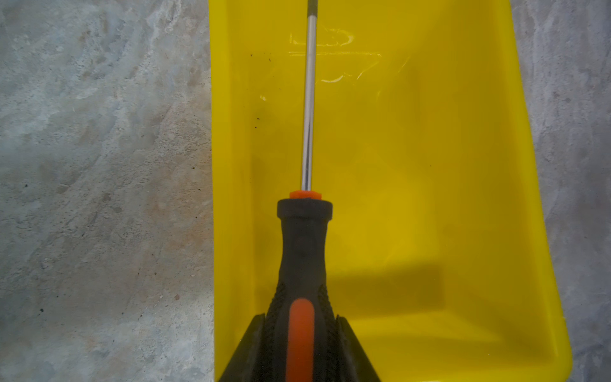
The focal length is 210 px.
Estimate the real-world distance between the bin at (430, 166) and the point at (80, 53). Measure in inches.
roughly 12.1 inches

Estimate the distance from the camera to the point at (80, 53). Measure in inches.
roughly 7.1 inches

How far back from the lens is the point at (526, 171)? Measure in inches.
roughly 4.6 inches

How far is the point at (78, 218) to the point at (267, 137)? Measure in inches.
roughly 6.2 inches

